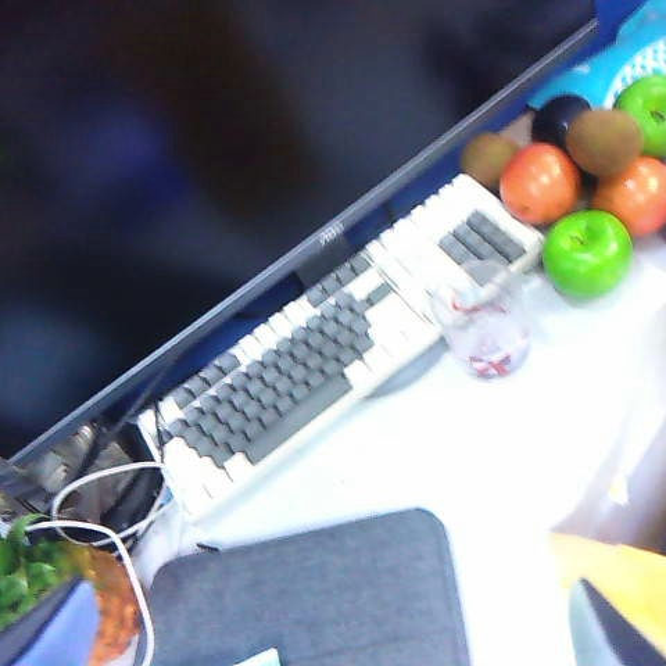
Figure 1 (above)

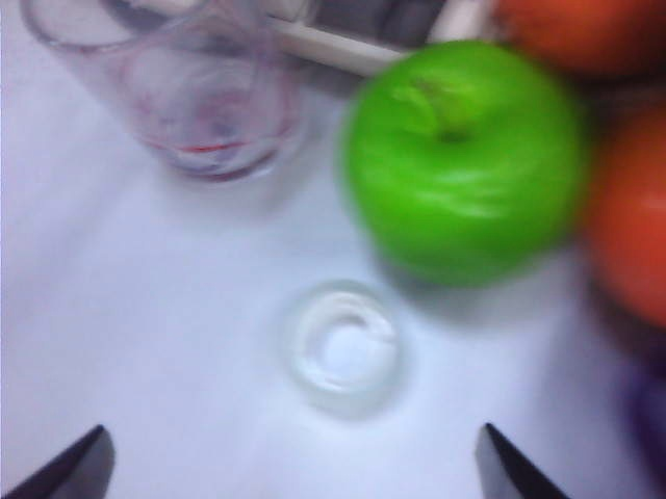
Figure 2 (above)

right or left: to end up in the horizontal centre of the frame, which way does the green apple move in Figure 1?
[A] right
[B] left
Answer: B
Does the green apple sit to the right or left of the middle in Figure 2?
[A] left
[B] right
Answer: B
